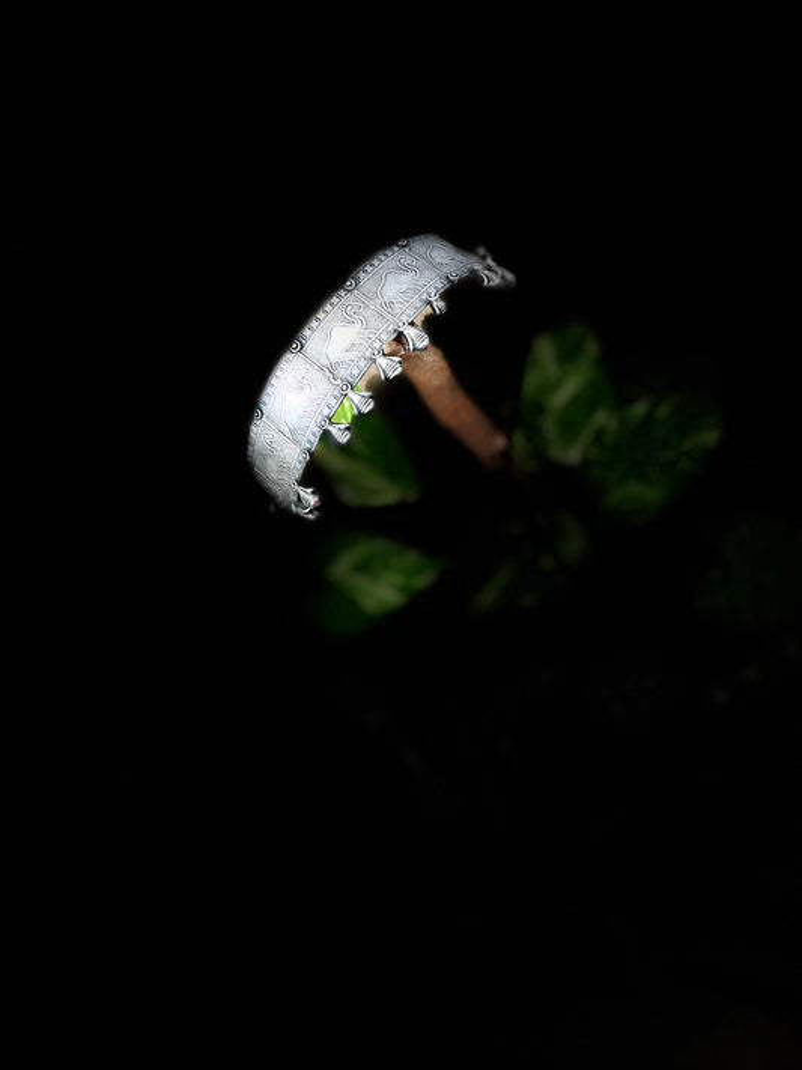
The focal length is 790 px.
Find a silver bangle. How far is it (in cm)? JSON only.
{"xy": [351, 355], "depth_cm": 15.0}
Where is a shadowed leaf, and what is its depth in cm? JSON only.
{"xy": [562, 398], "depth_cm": 22.3}
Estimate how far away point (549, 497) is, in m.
0.24
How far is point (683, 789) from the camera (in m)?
0.22
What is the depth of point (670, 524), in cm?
23.5
